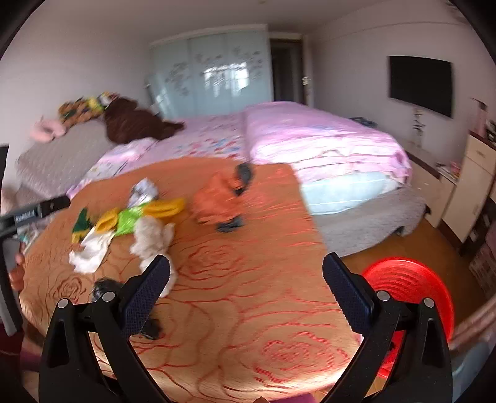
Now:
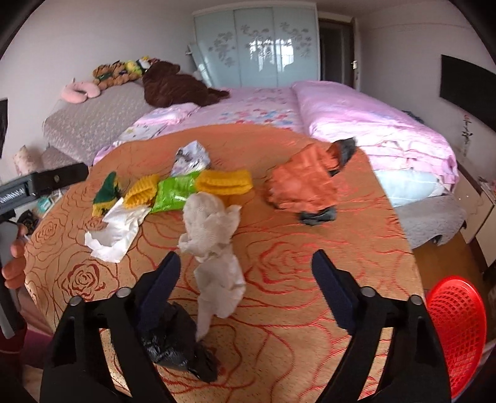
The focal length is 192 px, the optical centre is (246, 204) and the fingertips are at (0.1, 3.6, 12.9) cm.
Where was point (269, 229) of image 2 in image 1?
[196, 238]
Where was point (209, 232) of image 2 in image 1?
[151, 244]
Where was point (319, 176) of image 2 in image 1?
[222, 195]
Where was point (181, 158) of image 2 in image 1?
[135, 193]
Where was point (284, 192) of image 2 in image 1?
[202, 209]
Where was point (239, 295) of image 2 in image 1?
[172, 283]
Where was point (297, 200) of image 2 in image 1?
[211, 214]
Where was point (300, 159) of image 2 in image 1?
[212, 184]
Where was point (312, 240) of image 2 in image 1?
[227, 242]
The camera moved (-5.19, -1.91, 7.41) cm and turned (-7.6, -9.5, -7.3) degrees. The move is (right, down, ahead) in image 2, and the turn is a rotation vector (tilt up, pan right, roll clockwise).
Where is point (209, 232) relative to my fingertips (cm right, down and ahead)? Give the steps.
Same point in image 1: (151, 244)
Lens distortion: too large to triangulate
Depth by eye ≈ 14.7 cm
Right of the camera ≈ -2.9 cm
Down from the camera ≈ 2.3 cm
Offset = (right, down, depth) - fingertips = (-2.9, 2.3, 14.7) - (0.1, 3.6, 12.9) = (-3.0, -1.3, 1.8) cm
Between the fingers? no
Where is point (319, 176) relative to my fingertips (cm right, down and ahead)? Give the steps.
Same point in image 1: (222, 195)
Lens distortion: small
Without the rotation = (222, 195) rotated by (7.6, 9.5, 7.3) degrees = (257, 168)
Disparity in x = 257 - 319 = -62 px
Pixels from centre = 257 - 246 = 11 px
Depth = (focal length * move right - pixels from centre * move ahead) / disparity = (192 * (-5.19) - 11 * 7.41) / (-62) = (-996.48 - 81.51) / (-62) = -1077.99 / (-62) = 17.4 cm
Right of the camera ≈ 7.0 cm
Down from the camera ≈ -2.7 cm
Offset = (right, down, depth) - fingertips = (7.0, -2.7, 17.4) - (0.1, 3.6, 12.9) = (6.9, -6.3, 4.5) cm
Between the fingers? no
